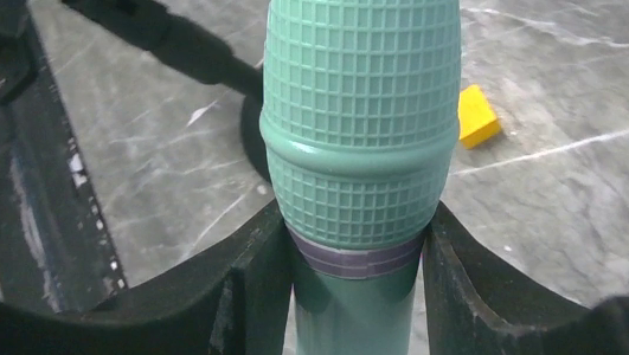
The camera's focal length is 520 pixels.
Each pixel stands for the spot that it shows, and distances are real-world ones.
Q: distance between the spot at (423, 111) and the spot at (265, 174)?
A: approx. 0.268 m
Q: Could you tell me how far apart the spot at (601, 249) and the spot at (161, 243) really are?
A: approx. 0.303 m
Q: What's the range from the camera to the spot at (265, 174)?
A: approx. 0.361 m
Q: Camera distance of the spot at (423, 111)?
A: approx. 0.098 m
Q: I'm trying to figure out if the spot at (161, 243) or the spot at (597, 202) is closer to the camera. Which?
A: the spot at (597, 202)
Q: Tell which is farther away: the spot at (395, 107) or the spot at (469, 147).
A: the spot at (469, 147)
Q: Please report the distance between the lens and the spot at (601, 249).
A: approx. 0.260 m
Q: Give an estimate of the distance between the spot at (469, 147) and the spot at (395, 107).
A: approx. 0.218 m
